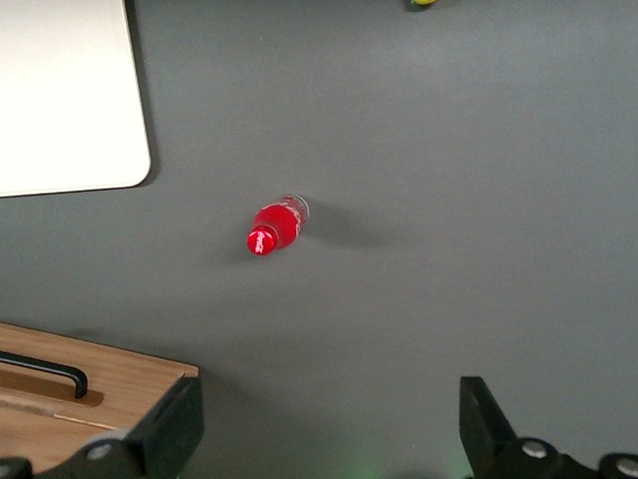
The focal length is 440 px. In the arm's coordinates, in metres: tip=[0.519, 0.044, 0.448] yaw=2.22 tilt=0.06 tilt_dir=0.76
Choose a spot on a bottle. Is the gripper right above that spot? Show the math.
Bottle: at (278, 223)
Spot straight below the gripper: (345, 211)
Gap right in the picture ≈ -0.072 m
Gap up in the picture ≈ 0.006 m, ignoring height (the point only appears below the landing spot because of the viewpoint)
Picture right, in the arm's axes = (cos(yaw), sin(yaw)) = (cos(2.22), sin(2.22)) = (-0.605, 0.797)
Picture up, in the arm's axes = (-sin(yaw), cos(yaw)) = (-0.797, -0.605)
Move = gap right * picture right + gap up * picture up = -0.072 * (-0.605, 0.797) + 0.006 * (-0.797, -0.605) = (0.039, -0.061) m
New position = tip + move = (0.519, 0.044) + (0.039, -0.061) = (0.558, -0.017) m
Distance to move = sqrt(0.039^2 + (-0.061)^2) = 0.072 m
Lined up (within 0.02 m)? 0.072 >= 0.02, so no
